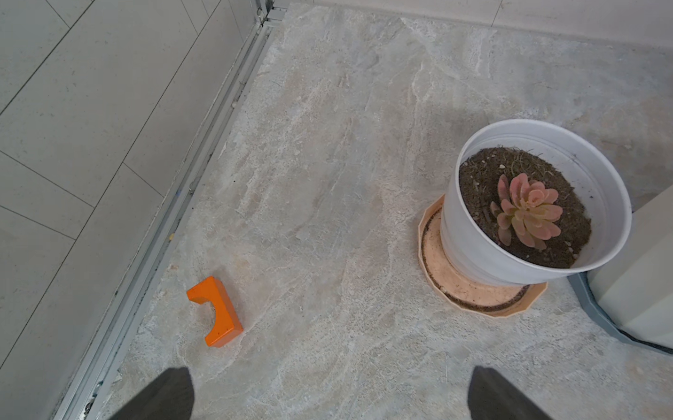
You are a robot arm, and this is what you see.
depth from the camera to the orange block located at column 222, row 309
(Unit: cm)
31.2
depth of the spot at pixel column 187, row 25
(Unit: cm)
41.5
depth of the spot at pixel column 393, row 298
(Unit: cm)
34.1
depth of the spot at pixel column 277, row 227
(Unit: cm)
37.7
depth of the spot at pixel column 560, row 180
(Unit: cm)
29.2
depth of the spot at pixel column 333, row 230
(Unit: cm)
37.3
